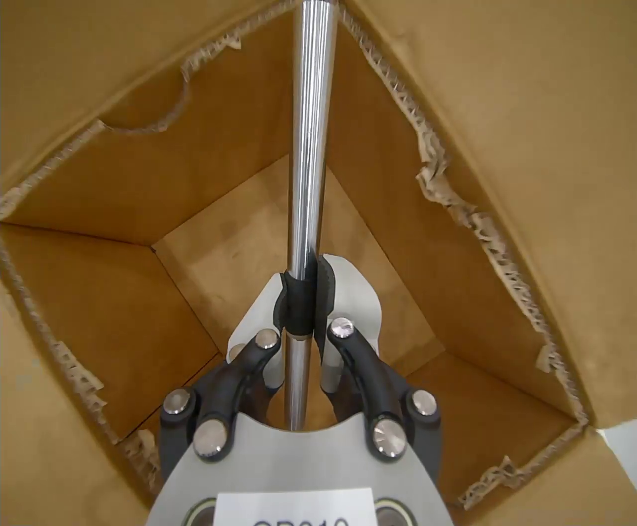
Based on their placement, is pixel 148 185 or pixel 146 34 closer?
pixel 146 34

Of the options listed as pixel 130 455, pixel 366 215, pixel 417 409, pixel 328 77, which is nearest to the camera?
pixel 417 409

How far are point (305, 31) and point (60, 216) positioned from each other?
0.604 feet

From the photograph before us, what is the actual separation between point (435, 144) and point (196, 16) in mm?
134

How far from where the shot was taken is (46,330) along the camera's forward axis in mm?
118

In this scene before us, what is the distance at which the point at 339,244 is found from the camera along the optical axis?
0.272 meters

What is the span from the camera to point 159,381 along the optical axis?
0.173 meters

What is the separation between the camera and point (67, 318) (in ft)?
0.438

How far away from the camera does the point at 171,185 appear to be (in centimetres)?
19.3

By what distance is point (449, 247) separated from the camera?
158 millimetres

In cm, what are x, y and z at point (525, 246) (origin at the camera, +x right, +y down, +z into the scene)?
(10.8, -1.2, 11.6)

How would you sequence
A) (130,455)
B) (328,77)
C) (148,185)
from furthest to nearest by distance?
(148,185)
(130,455)
(328,77)

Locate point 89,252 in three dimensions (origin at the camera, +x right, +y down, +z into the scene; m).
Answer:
(-0.167, -0.013, 0.175)

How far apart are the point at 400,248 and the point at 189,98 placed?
0.199 metres

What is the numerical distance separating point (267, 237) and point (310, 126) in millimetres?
187

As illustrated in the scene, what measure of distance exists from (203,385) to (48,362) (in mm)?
106

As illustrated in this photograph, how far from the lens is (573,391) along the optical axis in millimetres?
125

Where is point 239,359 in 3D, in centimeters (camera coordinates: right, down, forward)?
(-2.3, 2.9, 7.7)

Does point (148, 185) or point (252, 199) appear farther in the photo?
point (252, 199)

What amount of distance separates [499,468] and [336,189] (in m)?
0.263

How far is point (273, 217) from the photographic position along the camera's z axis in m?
0.270

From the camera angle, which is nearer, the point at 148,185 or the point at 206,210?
the point at 148,185

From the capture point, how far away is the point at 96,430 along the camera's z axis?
117 millimetres
